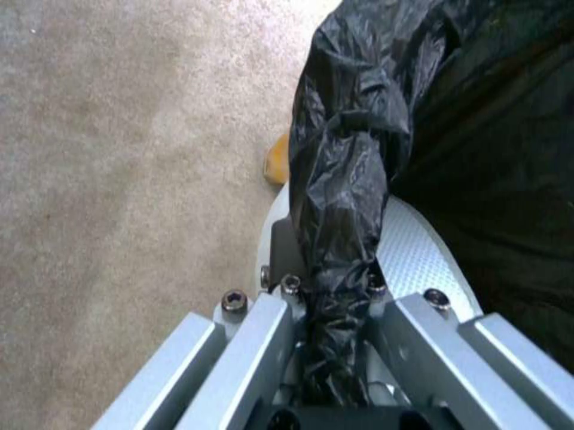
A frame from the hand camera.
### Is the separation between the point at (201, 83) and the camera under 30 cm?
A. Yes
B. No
B

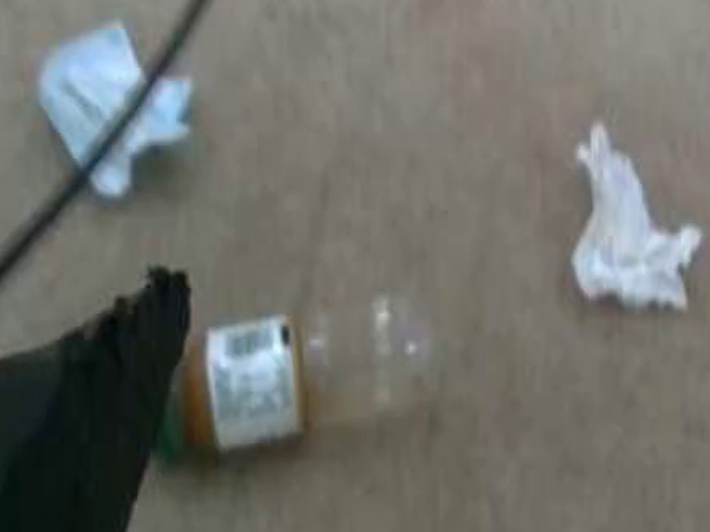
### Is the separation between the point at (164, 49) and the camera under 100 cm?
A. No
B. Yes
B

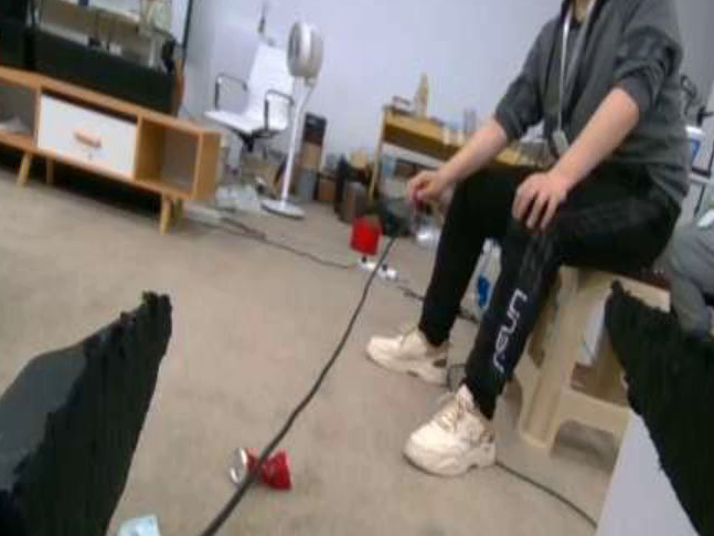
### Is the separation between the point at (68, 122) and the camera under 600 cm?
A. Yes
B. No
A

